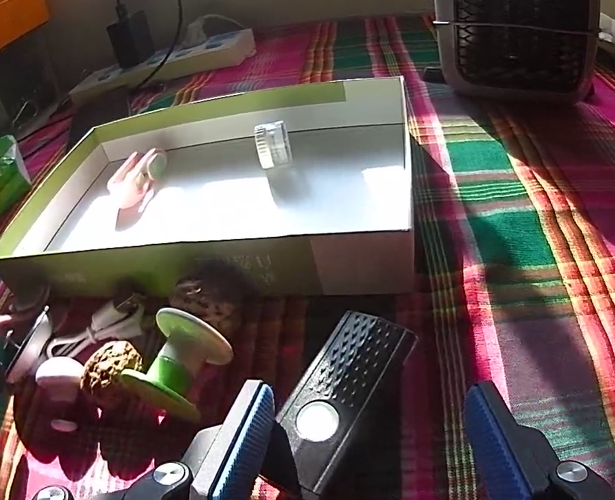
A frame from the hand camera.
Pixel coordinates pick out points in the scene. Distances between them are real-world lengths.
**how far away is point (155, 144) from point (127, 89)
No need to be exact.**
Roughly 0.21 meters

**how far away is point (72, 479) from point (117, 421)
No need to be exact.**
Roughly 0.03 meters

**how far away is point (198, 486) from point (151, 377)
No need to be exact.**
Roughly 0.07 meters

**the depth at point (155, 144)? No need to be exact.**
Roughly 0.31 meters

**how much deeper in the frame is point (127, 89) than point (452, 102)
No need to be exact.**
Roughly 0.17 meters

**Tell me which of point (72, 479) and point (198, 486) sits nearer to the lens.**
Point (198, 486)

